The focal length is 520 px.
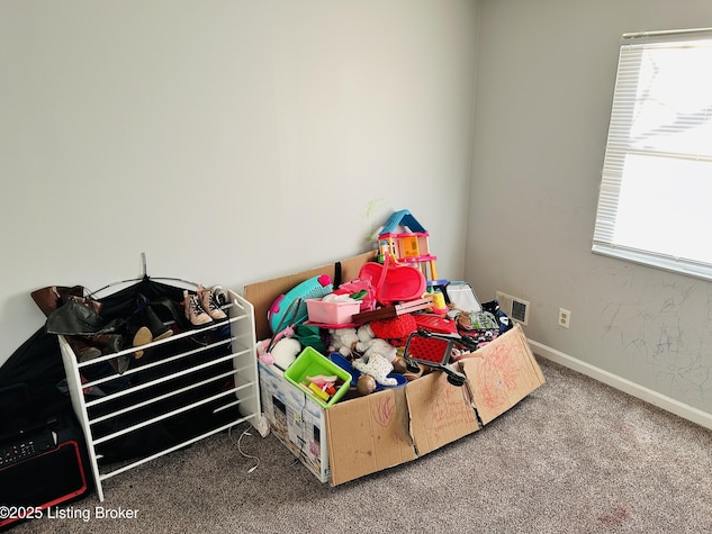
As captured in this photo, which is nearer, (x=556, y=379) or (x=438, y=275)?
(x=556, y=379)

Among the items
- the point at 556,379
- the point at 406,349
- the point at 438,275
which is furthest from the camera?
the point at 438,275

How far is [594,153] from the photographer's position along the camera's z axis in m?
2.57

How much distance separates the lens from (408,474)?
6.92 ft

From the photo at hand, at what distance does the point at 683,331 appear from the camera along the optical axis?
240 cm

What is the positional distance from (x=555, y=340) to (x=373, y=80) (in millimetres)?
1765

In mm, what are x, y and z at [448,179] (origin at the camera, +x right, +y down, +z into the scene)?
(564, -536, 3148)

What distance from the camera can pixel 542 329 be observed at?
3.01 meters

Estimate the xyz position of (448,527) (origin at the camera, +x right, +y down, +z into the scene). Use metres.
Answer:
(0.34, 0.95, 1.87)

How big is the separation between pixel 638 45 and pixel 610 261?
1009mm

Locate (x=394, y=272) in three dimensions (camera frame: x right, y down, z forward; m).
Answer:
(0.19, 0.03, 2.60)

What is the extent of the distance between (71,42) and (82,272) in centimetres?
85

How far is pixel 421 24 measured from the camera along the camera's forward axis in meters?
2.76

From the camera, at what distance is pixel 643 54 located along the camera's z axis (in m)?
2.30

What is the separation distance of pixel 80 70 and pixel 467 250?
2.36m

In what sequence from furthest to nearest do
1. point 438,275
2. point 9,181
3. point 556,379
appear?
1. point 438,275
2. point 556,379
3. point 9,181

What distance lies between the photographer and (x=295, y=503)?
1982mm

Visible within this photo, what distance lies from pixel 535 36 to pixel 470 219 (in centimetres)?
111

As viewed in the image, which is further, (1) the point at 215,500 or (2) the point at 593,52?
(2) the point at 593,52

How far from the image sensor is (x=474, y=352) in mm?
2378

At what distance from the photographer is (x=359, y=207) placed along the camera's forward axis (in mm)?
2807

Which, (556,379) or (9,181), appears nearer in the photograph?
(9,181)

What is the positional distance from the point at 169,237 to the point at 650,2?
2303 millimetres
